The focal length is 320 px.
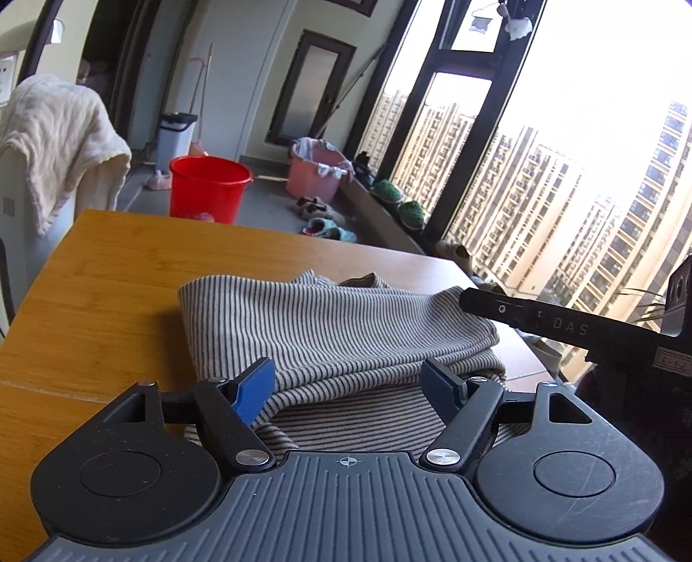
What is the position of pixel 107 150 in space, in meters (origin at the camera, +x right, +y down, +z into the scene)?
(-0.268, -0.152, 0.268)

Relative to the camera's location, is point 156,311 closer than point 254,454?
No

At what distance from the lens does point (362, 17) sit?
5.994ft

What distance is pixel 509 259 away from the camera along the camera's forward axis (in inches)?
46.17

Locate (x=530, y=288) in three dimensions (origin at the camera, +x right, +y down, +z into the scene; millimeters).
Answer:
(698, 12, 1092)

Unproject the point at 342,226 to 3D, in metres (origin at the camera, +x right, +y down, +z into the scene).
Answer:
(-0.023, -0.338, 1.844)

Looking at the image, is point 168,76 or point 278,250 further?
point 168,76

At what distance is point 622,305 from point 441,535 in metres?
1.21

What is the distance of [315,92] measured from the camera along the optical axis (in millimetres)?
2165

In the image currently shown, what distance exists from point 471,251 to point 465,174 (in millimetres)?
351

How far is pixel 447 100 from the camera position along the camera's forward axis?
1.53 m

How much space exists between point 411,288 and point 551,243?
913 millimetres

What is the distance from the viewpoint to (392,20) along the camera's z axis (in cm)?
188.6

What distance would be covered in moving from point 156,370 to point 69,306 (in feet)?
0.34

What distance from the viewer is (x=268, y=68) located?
1.92m

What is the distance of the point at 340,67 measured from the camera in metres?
2.07

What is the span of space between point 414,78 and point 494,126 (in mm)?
989

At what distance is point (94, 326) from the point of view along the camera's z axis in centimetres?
19.4

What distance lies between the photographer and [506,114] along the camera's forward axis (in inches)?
45.50

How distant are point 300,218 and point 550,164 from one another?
1.31 meters

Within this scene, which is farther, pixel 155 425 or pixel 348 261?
pixel 348 261

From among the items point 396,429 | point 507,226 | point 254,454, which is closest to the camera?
point 254,454

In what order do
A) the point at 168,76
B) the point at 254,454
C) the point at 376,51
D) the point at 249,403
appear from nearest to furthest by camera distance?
the point at 254,454 → the point at 249,403 → the point at 168,76 → the point at 376,51
